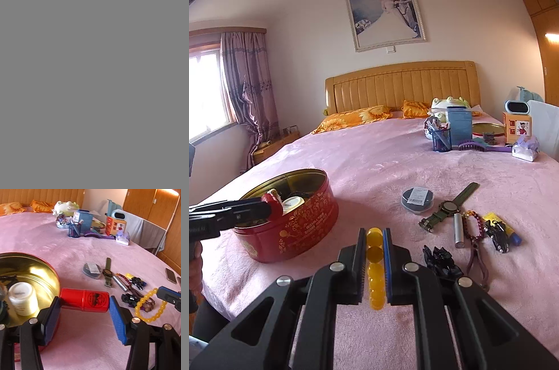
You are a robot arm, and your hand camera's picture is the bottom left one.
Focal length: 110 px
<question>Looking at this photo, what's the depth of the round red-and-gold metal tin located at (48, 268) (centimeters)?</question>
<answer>26.4</answer>
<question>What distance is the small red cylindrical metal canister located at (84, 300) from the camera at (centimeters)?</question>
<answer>11.7</answer>
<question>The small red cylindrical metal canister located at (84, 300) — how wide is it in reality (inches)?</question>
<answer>0.9</answer>
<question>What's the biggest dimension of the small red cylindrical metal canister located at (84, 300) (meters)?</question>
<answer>0.052</answer>
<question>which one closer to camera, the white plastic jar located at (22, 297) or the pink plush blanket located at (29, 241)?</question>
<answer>white plastic jar</answer>
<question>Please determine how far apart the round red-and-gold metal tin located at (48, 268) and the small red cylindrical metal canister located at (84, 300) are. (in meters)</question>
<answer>0.175</answer>
